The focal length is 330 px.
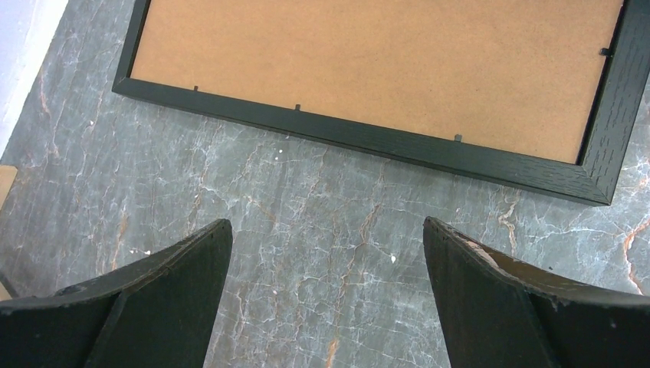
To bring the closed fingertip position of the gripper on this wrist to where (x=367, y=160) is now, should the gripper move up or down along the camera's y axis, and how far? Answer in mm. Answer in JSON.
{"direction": "up", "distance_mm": 38}

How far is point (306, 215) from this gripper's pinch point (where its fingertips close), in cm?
12.9

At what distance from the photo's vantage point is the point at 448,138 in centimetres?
22.1

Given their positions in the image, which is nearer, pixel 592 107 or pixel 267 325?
pixel 592 107

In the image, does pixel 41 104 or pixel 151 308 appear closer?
pixel 151 308

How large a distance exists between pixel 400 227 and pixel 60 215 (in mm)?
418

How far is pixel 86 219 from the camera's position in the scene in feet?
1.266

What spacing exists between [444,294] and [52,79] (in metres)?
0.555

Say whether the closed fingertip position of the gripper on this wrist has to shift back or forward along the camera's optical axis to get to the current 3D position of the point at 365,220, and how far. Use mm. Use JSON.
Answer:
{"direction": "forward", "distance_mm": 108}

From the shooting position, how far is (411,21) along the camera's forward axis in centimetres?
23.8

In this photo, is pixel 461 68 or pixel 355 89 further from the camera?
pixel 355 89

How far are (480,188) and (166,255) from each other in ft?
0.659

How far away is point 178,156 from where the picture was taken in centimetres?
34.0

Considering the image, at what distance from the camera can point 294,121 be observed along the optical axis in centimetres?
26.3

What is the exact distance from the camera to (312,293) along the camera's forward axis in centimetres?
26.9

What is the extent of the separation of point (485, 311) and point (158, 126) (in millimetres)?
363

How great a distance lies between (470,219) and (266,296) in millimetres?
177

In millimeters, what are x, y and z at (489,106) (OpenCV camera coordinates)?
(103, -51, 213)

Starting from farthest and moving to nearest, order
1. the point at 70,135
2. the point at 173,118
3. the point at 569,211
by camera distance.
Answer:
1. the point at 70,135
2. the point at 173,118
3. the point at 569,211

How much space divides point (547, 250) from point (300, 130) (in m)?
0.190

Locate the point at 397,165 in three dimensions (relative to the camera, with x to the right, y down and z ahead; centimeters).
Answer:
(5.1, -1.4, 25.2)

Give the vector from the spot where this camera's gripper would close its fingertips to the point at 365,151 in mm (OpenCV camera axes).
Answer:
(28, -44, 98)

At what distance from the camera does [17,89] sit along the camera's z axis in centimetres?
46.0

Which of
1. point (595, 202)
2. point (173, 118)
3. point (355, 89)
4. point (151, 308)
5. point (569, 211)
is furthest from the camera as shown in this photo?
point (173, 118)

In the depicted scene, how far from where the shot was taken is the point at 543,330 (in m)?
0.066

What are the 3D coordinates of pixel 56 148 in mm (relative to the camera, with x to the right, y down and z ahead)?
(-353, -47, 422)

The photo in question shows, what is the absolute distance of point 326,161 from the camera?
27.5 cm
